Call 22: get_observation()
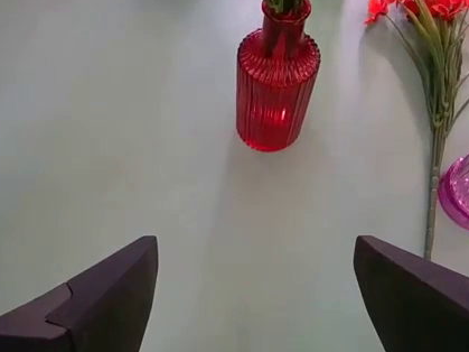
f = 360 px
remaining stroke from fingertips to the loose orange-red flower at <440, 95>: 24.8 centimetres
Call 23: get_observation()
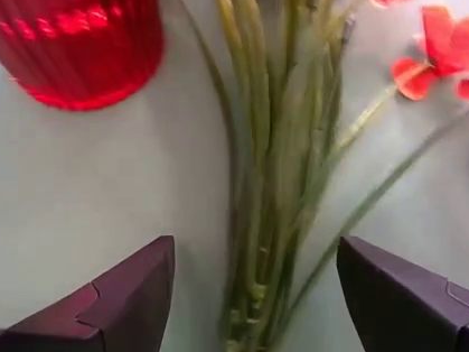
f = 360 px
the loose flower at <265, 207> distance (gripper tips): 1.5 centimetres
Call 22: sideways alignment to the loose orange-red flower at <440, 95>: 18.2 centimetres right
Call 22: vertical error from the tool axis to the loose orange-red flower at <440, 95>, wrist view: 2.4 centimetres up
